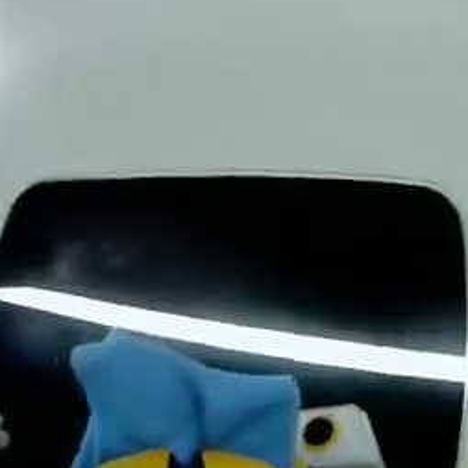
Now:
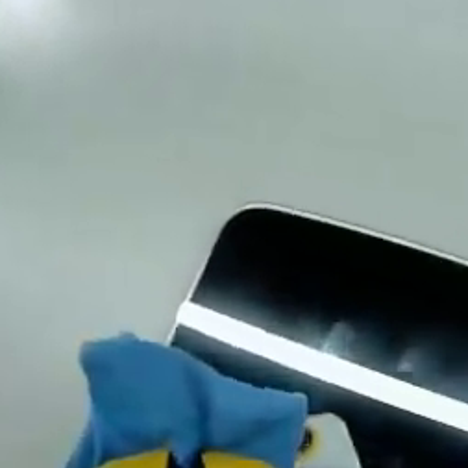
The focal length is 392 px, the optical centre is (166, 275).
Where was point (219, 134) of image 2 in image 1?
[30, 140]
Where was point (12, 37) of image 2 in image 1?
out of view
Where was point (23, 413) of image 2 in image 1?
out of view
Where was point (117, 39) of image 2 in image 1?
out of view
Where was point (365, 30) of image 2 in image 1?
[153, 20]
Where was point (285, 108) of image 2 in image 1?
[74, 106]
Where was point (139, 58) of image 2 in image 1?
out of view
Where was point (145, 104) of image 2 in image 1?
out of view
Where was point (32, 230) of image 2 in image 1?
out of view
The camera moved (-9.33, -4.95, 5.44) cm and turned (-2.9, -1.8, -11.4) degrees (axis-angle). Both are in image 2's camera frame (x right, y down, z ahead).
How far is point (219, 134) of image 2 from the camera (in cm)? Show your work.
In image 1: (30, 140)
Lens distortion: too large to triangulate
Depth by eye ~ 19.3 cm
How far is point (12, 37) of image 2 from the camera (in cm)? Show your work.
In image 1: out of view, so can't triangulate
Depth by eye ~ 35.9 cm
